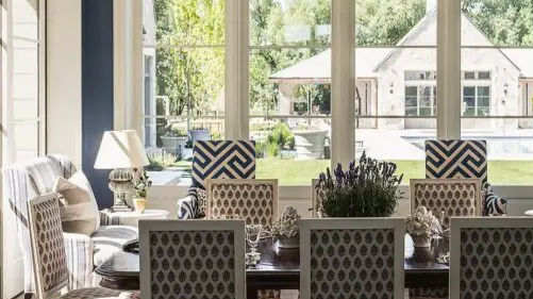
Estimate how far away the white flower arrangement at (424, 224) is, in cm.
387.9
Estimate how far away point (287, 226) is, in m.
3.969
